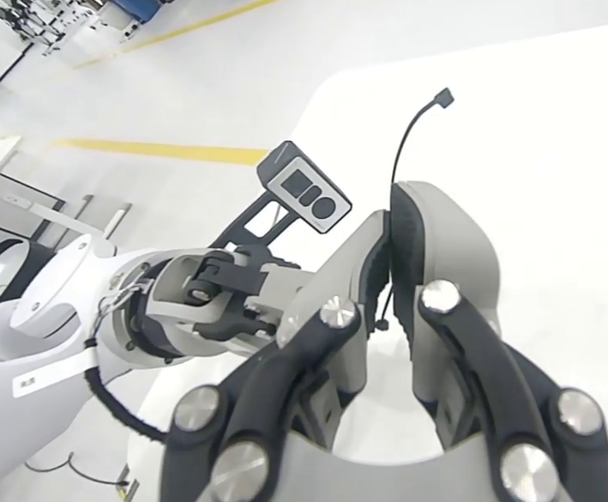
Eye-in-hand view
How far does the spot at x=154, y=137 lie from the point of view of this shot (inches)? 121.9 inches
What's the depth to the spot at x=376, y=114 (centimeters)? 50.6 centimeters
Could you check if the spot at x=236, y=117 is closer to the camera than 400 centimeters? yes
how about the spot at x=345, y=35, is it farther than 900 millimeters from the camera yes
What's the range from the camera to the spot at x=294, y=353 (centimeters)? 8.5 centimeters
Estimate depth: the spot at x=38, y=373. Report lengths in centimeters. 24.1 centimeters
